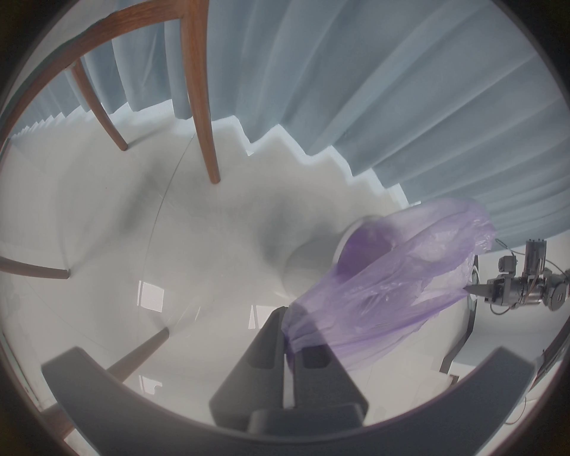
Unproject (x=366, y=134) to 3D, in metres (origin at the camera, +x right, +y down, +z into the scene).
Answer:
(0.253, -0.292, 0.396)

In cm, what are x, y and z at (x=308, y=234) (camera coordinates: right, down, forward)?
(6.8, 1.8, 45.1)

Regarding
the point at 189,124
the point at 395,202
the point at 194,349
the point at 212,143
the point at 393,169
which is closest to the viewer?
the point at 212,143

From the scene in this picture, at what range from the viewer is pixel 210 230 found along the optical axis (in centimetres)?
36.7

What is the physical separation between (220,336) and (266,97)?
1.895 ft

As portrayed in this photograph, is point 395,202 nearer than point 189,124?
No

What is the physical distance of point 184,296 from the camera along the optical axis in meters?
0.314

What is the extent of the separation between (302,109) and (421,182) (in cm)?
59.5

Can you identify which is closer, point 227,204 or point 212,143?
point 212,143

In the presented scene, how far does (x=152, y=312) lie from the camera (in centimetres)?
27.5

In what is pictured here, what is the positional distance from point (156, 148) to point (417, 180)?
100.1 centimetres

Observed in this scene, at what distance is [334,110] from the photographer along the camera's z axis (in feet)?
1.027

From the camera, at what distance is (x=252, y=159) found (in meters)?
0.440

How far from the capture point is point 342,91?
0.265 metres

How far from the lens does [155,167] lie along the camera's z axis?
13.35 inches

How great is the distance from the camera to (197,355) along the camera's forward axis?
0.937 ft

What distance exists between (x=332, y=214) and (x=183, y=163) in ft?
1.583

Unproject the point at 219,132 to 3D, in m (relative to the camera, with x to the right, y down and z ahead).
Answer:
(-0.208, -0.307, 0.422)

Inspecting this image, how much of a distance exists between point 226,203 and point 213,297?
24.3 centimetres

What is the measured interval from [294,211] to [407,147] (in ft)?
1.494

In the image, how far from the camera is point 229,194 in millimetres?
399

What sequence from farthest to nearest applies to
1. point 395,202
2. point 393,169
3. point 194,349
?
point 395,202 → point 393,169 → point 194,349

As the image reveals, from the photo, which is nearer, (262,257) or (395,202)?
(262,257)
